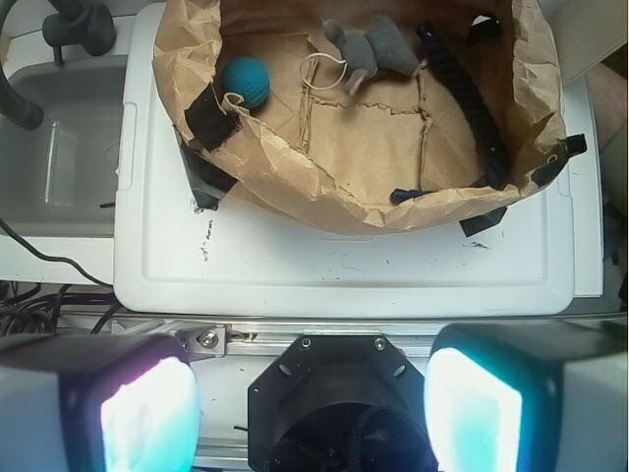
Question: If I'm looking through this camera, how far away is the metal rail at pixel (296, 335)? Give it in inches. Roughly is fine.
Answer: About 11 in from the camera.

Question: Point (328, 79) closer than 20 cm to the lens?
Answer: nope

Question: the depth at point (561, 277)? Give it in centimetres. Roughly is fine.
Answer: Roughly 28 cm from the viewpoint.

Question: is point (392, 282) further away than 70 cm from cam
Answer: nope

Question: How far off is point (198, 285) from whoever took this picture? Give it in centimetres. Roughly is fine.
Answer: Somewhere near 29 cm.

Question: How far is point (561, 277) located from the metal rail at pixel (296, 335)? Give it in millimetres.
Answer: ~248 mm

